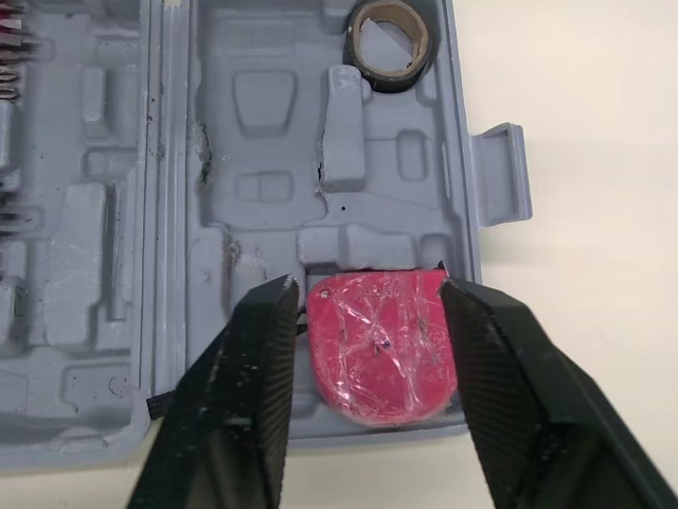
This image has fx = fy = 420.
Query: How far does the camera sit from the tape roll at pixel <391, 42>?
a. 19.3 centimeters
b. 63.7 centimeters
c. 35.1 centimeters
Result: a
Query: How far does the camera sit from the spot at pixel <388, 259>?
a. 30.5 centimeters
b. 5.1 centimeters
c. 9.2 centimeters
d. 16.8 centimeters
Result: d
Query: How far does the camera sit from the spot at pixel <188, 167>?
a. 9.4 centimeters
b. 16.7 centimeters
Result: b
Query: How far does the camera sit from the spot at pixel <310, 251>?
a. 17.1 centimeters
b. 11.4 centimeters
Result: a
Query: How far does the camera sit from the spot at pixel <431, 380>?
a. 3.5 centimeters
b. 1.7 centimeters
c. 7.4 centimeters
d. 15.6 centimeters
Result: d
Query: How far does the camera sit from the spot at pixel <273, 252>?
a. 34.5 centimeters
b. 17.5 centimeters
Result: b
